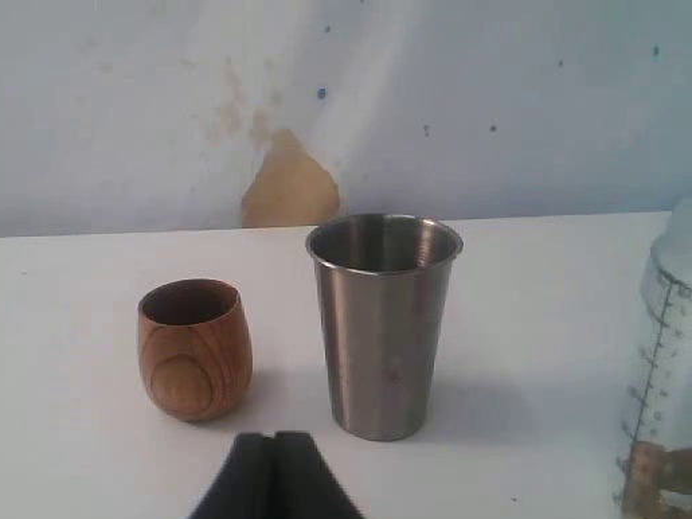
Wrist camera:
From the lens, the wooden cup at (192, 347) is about 15.0 inches away.
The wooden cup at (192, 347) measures 2.7 inches across.
